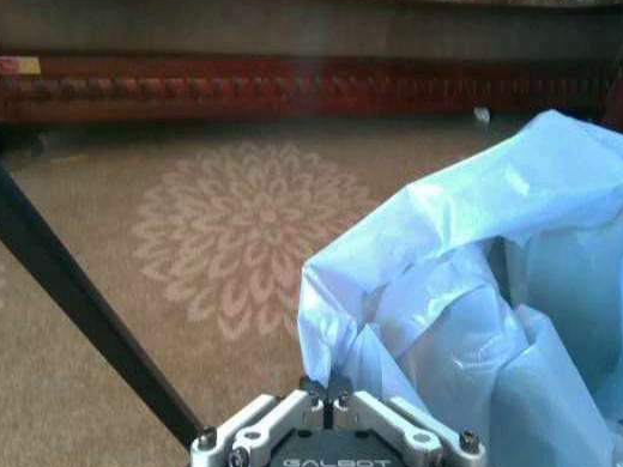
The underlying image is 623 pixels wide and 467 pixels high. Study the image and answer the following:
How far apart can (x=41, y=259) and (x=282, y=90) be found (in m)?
0.601

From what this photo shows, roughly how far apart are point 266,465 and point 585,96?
121.5 cm

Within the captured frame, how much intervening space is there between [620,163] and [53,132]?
0.907 m

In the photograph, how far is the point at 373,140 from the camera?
947 millimetres

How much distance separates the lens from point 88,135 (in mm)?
792

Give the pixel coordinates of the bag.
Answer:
(515,325)

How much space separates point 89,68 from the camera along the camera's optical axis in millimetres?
637

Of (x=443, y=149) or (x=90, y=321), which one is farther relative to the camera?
(x=443, y=149)

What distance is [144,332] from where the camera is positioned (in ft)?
1.647

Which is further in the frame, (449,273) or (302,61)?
(302,61)

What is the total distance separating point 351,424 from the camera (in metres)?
0.158

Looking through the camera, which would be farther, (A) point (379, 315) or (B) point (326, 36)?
(B) point (326, 36)

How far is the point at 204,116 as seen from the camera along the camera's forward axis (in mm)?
743

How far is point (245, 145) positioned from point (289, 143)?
0.100 m

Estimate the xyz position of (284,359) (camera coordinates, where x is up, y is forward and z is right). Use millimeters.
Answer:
(-124, 504, -35)

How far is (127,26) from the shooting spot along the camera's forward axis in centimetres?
63.9

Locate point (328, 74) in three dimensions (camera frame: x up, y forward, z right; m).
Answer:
(0.235, 0.785, 0.034)

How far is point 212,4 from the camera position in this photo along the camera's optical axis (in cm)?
66.5
